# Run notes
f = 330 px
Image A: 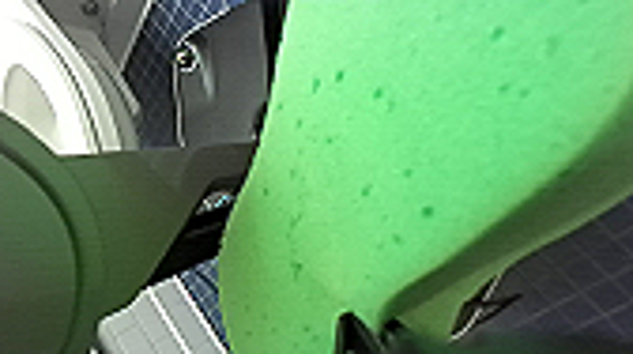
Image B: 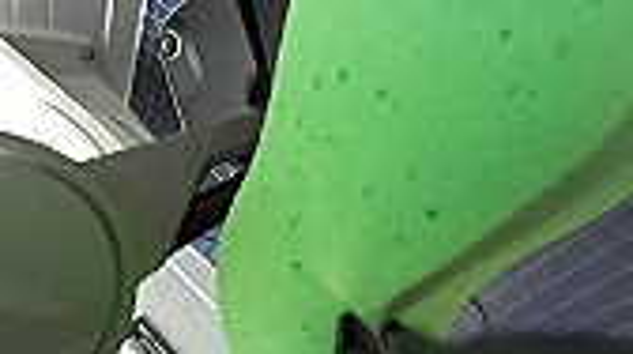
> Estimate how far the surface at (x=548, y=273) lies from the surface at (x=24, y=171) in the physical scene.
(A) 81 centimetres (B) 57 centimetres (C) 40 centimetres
A
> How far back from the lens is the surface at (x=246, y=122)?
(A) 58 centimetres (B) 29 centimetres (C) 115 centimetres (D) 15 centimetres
B
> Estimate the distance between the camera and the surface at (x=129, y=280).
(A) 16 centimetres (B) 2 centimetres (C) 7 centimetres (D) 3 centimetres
A
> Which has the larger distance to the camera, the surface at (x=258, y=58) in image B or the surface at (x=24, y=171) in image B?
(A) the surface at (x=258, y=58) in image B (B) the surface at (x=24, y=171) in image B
A
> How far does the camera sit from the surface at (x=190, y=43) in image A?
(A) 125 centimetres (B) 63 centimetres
B
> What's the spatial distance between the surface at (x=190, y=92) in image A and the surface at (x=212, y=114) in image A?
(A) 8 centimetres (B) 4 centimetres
A
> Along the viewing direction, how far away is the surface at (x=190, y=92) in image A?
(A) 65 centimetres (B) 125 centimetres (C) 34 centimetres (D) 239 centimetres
A
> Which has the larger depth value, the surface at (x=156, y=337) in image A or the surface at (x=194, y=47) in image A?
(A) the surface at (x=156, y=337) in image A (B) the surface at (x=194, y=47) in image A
A
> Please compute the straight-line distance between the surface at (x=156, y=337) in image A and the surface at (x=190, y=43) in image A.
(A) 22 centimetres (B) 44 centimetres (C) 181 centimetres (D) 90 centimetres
D
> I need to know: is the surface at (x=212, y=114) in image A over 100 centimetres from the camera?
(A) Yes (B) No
B
